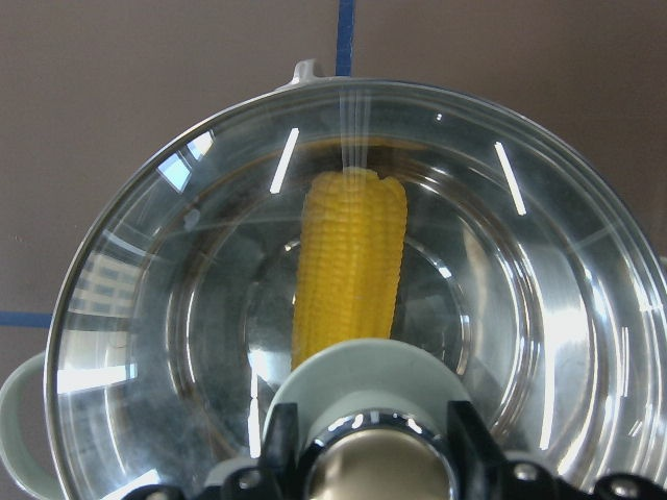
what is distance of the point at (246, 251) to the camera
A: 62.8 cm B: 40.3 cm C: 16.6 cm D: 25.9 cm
D
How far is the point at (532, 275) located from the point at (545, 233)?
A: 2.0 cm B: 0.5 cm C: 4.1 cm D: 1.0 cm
C
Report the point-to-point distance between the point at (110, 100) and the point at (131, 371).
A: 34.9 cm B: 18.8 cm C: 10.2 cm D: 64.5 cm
B
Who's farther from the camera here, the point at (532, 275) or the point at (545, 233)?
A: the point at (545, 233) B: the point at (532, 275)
B
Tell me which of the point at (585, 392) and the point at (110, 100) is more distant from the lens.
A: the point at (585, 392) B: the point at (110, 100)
B
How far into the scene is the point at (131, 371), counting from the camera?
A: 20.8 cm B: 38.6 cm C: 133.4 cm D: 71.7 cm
A
